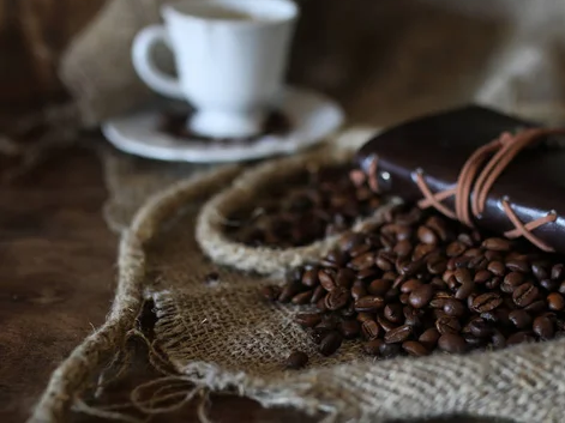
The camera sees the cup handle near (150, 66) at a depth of 71 cm.
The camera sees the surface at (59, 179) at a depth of 69 cm.
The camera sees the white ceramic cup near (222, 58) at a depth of 69 cm.
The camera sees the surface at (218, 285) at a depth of 58 cm.
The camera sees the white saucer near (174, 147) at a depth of 70 cm.
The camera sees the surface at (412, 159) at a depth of 61 cm.
